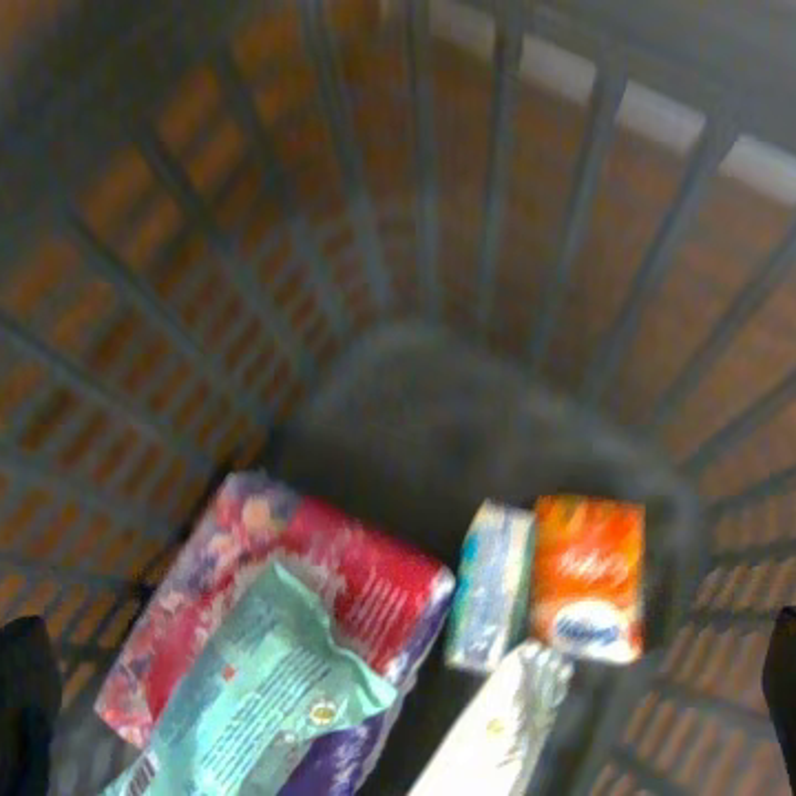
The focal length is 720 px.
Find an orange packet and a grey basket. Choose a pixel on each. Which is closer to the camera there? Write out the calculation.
Orange packet: pixel (589, 542), depth: about 34.9 cm
Grey basket: pixel (741, 228), depth: about 22.6 cm
Depths: 22.6 < 34.9
Answer: grey basket
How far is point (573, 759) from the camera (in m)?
0.35
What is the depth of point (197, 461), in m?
0.34
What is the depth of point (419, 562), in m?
0.33
